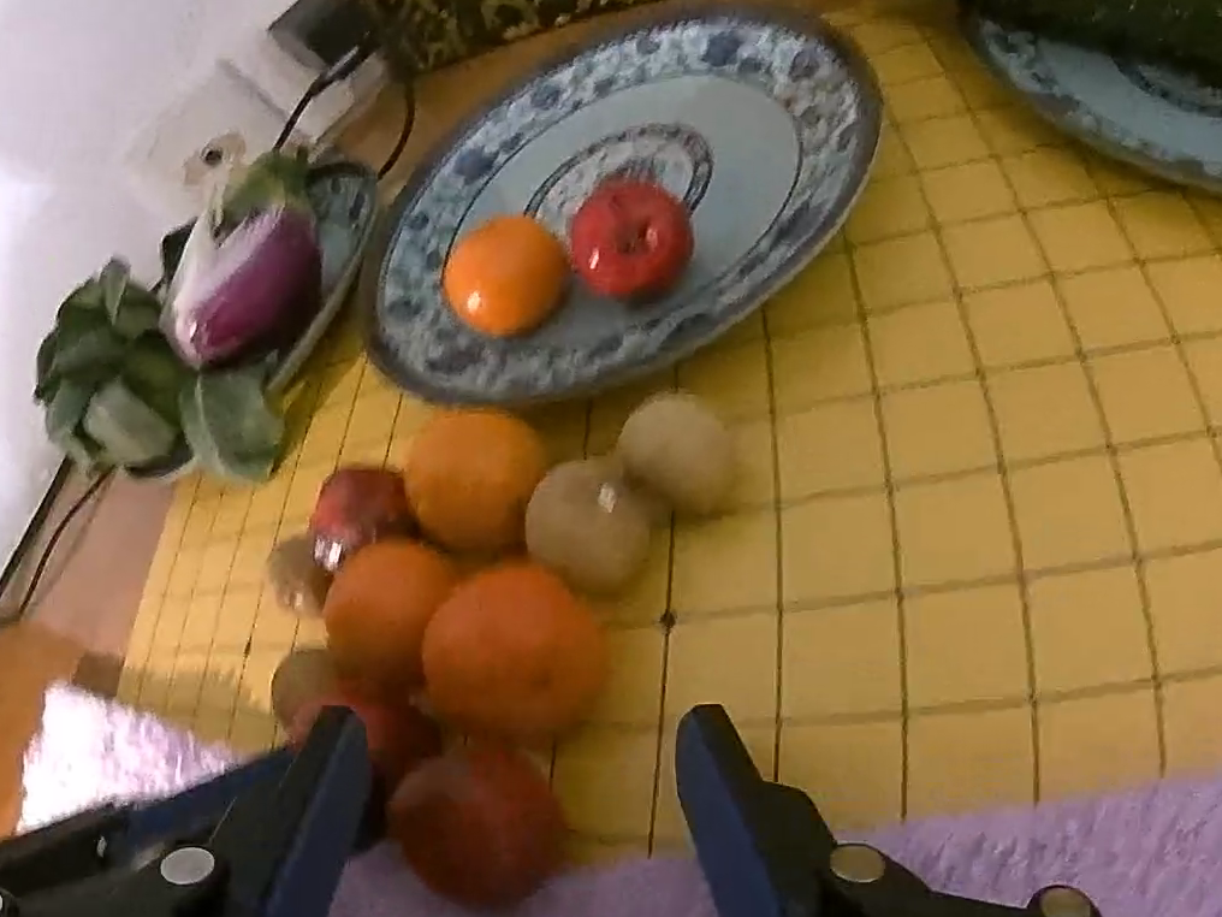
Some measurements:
Q1. Sweeping a ruler's edge bottom-to-top across the picture, which object does it meet first, the red apple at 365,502 or the red fruit at 632,242?
A: the red fruit
B: the red apple
A1. B

Q2. Rotate the picture so its left edge becomes the top. Is the red apple now below or above the red fruit at 632,242?
A: below
B: above
A2. B

Q3. If the gripper ignored the item closer to the image's bottom edge, which of the orange at 505,274 or the red apple would it pick?
A: the red apple
B: the orange
A3. B

Q4. To slide the red apple toward the red fruit at 632,242, which way do I push it, left or right, from the camera's view?
A: left
B: right
A4. B

